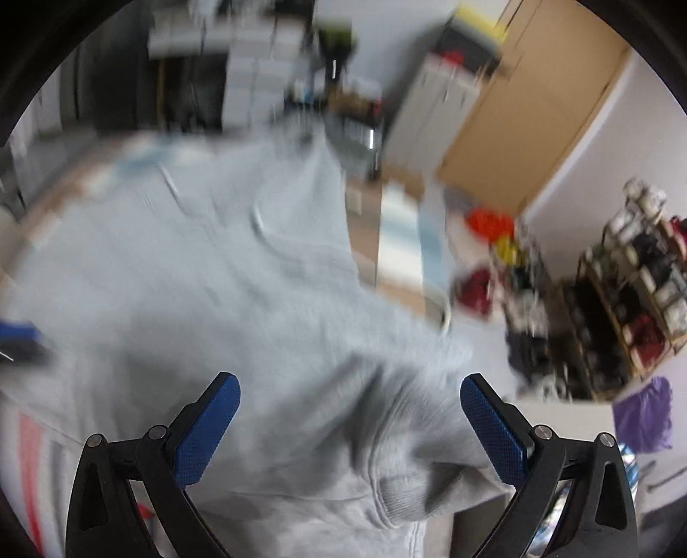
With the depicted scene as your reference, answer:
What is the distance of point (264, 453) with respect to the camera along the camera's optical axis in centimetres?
12.7

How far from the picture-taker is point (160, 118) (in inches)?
39.52

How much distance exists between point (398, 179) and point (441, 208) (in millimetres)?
409

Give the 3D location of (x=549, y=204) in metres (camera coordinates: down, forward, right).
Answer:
(-0.642, 1.372, 1.372)

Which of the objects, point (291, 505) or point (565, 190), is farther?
point (565, 190)

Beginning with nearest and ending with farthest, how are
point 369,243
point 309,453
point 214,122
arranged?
point 309,453 → point 369,243 → point 214,122

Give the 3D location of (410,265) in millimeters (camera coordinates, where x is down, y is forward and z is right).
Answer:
(-34, 279, 64)

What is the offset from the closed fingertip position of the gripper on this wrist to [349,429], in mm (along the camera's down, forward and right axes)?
(46, 23, -2)

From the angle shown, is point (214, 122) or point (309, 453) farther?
point (214, 122)

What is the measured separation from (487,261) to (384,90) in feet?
3.56

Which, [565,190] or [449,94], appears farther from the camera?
[565,190]

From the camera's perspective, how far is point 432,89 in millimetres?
776

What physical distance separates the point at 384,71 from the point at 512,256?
119.2 centimetres

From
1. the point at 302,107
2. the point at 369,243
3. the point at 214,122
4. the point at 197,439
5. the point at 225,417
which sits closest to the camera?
the point at 197,439

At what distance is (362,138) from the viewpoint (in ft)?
2.86

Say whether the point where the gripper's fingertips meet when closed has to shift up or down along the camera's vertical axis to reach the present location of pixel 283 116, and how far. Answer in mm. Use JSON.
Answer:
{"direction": "up", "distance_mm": 702}

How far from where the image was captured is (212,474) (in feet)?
0.35

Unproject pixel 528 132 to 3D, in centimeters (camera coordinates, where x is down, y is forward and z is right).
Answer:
(-100.1, 111.3, 107.9)

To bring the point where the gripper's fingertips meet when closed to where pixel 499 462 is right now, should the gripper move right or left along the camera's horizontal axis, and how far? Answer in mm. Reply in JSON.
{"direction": "right", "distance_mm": 50}

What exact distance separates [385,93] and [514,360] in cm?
147.8

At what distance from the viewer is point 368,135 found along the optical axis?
0.86 m

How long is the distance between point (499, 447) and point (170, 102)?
5.720 feet

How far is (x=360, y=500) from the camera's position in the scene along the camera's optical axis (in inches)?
4.89

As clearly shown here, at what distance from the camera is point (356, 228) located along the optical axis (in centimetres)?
28.0

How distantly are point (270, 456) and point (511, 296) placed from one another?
3.666 feet

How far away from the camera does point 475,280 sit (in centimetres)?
86.7

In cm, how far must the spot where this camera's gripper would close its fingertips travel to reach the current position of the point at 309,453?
6.0
